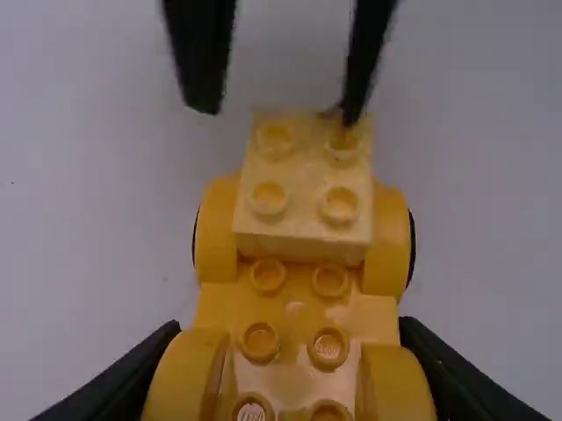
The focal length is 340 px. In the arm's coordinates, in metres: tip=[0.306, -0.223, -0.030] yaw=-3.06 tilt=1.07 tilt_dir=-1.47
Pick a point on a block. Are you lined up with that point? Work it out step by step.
Block: pixel (303, 210)
Spot straight below the gripper: (290, 338)
Error right in the image ≈ 0.005 m
Error up in the image ≈ 0.021 m
Image right, in the arm's axes = (cos(yaw), sin(yaw)) = (cos(-3.06), sin(-3.06)) = (-0.997, -0.082)
Image up, in the arm's axes = (-sin(yaw), cos(yaw)) = (0.082, -0.997)
Move = error right · image right + error up · image up = 0.005 · (-0.997, -0.082) + 0.021 · (0.082, -0.997) = (-0.003, -0.021) m
New position = tip + move = (0.306, -0.223) + (-0.003, -0.021) = (0.303, -0.244) m
Length of the move = √((-0.003)² + (-0.021)²) = 0.021 m
Lined up (within 0.02 m)? 0.021 ≥ 0.02, so no
